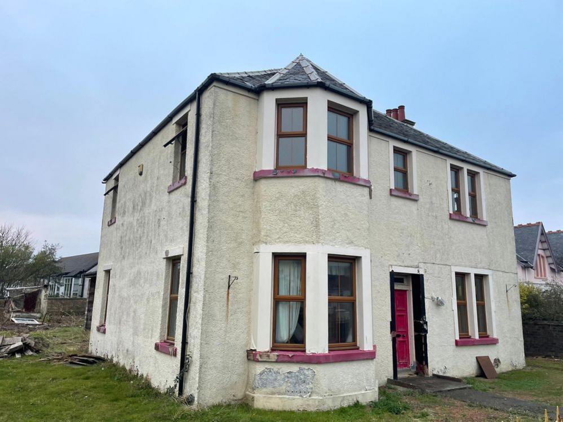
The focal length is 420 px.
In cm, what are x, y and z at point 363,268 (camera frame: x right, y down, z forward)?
(167, 118, 865)

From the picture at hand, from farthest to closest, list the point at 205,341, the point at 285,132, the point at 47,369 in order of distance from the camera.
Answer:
the point at 47,369 → the point at 285,132 → the point at 205,341

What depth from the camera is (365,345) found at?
8320mm

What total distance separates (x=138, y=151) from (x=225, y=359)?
7600mm

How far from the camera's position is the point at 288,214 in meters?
8.27

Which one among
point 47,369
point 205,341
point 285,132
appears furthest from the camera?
point 47,369

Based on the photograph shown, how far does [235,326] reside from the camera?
25.9ft

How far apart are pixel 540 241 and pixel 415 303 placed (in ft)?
81.9

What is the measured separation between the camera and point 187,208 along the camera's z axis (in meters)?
8.65

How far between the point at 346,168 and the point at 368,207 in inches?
48.3

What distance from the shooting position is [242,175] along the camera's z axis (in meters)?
8.52

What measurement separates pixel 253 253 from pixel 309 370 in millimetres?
2415

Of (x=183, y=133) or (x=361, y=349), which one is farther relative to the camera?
(x=183, y=133)

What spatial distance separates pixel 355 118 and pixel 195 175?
3.76 metres

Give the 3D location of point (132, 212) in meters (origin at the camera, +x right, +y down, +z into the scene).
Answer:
(-4.41, 0.03, 12.52)

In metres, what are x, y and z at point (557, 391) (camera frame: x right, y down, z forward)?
(6.39, 4.19, 9.79)

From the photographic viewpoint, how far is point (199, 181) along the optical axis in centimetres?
842

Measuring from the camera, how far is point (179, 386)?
7.66 metres

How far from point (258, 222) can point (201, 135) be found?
7.11 feet

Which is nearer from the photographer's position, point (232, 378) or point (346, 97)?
point (232, 378)

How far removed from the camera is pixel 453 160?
12.8 metres

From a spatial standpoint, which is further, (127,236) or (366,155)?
(127,236)

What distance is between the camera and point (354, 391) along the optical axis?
7.95m
